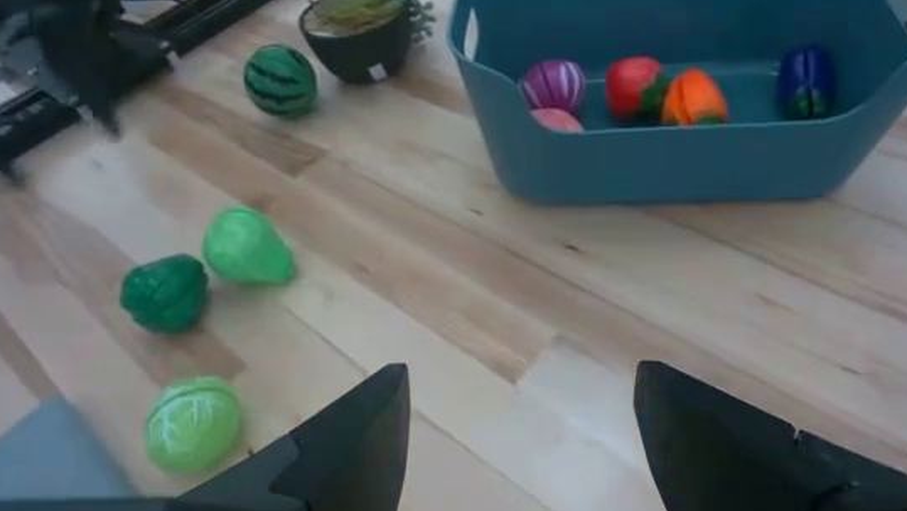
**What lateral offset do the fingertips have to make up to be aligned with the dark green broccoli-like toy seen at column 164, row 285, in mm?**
208 mm left

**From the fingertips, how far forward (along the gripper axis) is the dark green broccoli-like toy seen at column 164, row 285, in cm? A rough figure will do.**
roughly 23 cm

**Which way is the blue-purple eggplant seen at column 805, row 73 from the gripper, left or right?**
right

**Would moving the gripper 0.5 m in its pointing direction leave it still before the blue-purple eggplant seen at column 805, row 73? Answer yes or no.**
no

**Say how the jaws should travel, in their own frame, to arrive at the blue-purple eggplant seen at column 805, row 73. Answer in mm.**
229 mm right, 63 mm up, 326 mm forward

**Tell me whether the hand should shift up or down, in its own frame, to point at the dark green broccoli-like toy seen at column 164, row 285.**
down

